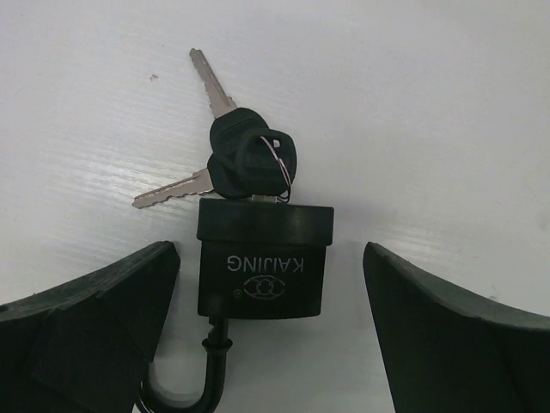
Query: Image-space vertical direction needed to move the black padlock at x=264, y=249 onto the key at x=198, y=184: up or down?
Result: up
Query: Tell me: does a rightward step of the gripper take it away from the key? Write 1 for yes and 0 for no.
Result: 1
